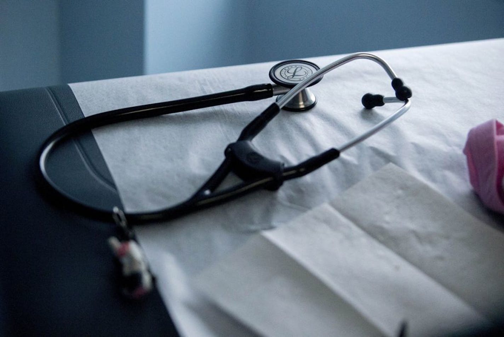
**Measure longest side of the small clip at pixel (130, 260).**
about 7.1 centimetres

**At what distance from the camera does the small clip at pixel (130, 260) appear?**
about 59.4 centimetres

